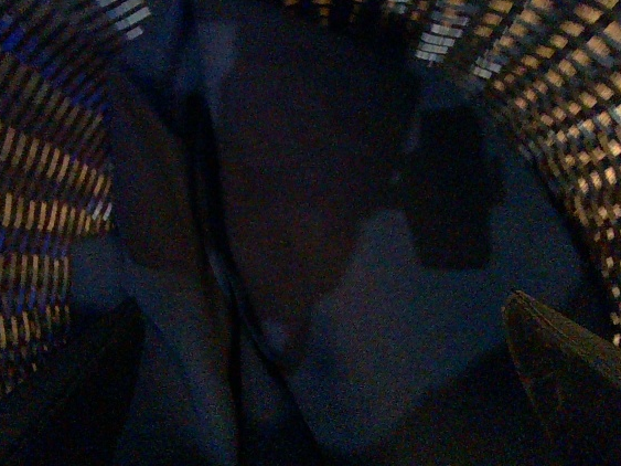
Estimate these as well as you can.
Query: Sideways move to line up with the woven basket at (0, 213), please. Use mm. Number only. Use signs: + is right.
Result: -141
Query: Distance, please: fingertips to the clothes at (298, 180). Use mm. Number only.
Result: 104
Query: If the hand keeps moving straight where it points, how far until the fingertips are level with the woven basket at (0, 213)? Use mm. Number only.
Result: 104
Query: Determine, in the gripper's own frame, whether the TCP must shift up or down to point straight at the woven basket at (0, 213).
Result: down
